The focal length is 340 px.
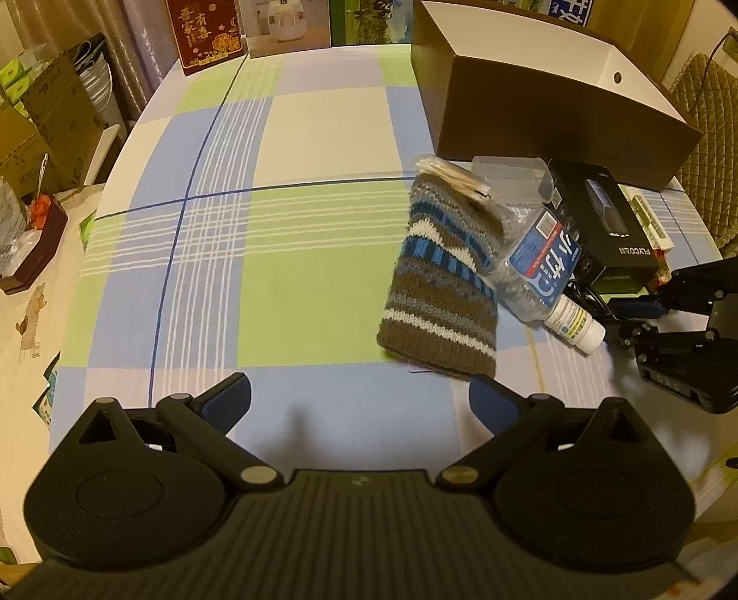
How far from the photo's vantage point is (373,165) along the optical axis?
32.1 centimetres

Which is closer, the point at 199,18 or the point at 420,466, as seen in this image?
the point at 420,466

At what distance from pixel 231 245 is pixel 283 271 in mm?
57

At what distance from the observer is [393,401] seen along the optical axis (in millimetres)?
219

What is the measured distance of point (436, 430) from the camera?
0.209 m

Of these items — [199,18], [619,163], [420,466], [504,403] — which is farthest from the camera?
[199,18]

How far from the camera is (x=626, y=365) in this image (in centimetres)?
22.1

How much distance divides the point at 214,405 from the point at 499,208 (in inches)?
9.82

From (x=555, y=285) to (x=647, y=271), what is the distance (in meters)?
0.108

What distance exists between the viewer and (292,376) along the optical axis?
228 mm

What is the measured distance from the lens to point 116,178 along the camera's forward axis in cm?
32.8

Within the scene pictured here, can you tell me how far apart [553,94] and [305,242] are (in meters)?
0.260

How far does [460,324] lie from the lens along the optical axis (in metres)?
0.210

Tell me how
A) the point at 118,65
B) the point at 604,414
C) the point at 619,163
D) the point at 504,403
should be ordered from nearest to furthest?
the point at 604,414, the point at 504,403, the point at 619,163, the point at 118,65

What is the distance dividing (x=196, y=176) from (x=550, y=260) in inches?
13.50

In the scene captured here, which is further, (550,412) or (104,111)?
(104,111)

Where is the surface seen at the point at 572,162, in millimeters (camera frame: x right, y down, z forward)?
(209, -128, 273)

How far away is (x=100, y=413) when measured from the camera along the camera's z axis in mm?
71

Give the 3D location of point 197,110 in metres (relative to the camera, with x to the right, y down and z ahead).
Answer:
(-0.219, -0.246, 0.379)

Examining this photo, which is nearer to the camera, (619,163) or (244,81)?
(619,163)

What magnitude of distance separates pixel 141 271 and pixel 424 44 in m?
0.387

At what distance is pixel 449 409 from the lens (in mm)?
216

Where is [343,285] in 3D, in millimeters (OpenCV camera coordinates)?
(-12, -5, 261)
